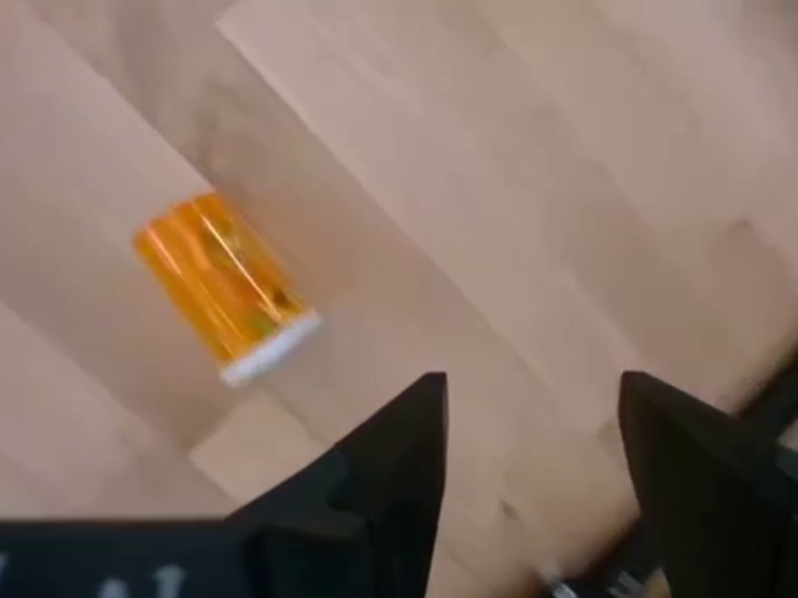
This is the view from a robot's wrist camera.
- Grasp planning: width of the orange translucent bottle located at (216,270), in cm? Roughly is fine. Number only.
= 4
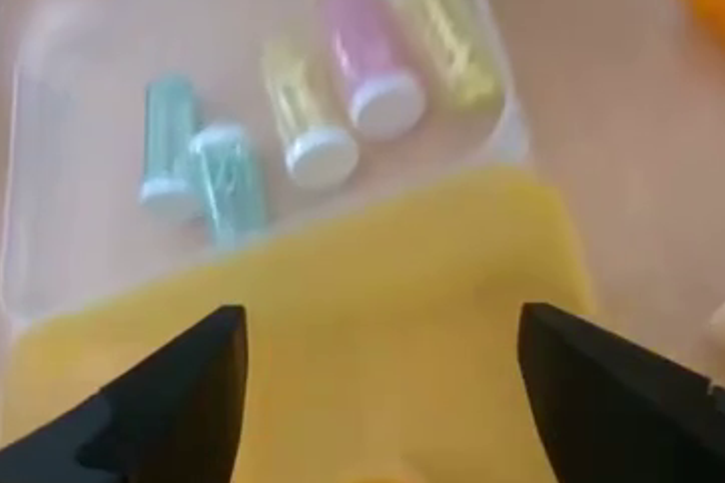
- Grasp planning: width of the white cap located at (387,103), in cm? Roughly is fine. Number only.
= 3
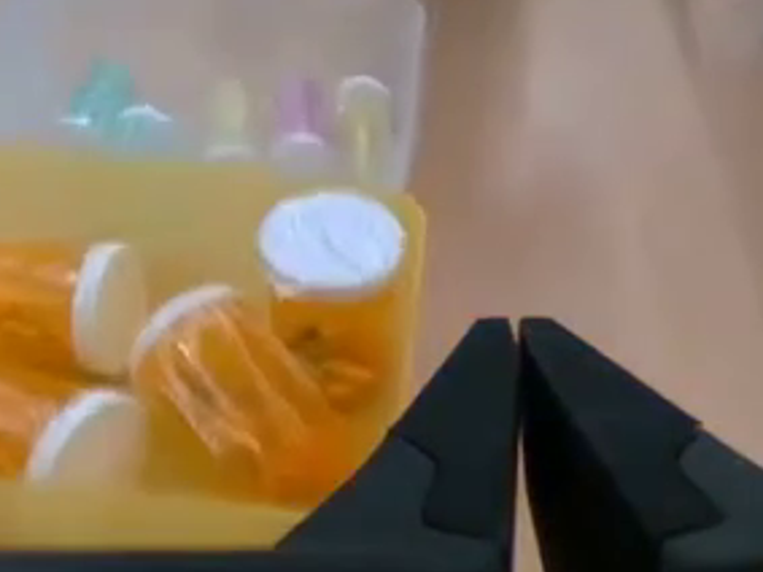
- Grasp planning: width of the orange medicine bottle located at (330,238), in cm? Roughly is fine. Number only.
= 4
